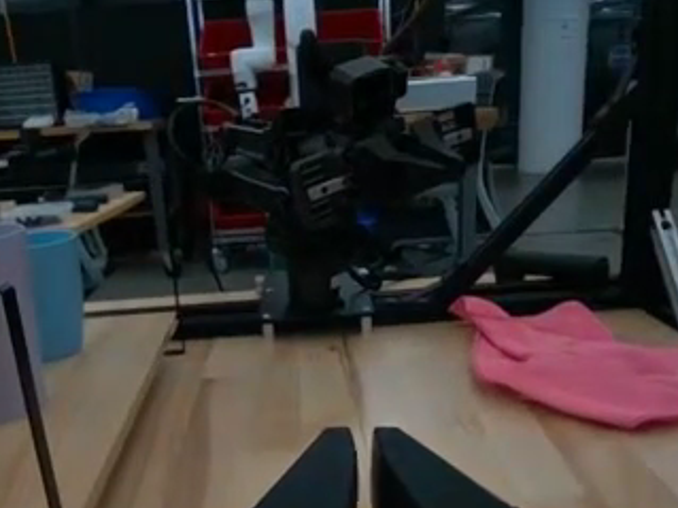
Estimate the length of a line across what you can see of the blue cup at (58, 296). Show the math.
True span ≈ 10.8 cm
Edge pixels: (51, 230), (65, 355)
Span in pixels = √((65 − 51)² + (355 − 230)²) = 126 px
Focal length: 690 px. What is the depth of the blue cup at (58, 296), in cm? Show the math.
Distance = focal length × true span ÷ span in pixels = 690 × 10.8 ÷ 126 = 59.1 cm
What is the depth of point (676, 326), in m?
0.71
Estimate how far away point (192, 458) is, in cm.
51.0
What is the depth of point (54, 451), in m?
0.44
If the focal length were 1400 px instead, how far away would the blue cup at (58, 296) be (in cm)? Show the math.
Distance = focal length × true span ÷ span in pixels = 1400 × 10.8 ÷ 126 = 120.0 cm
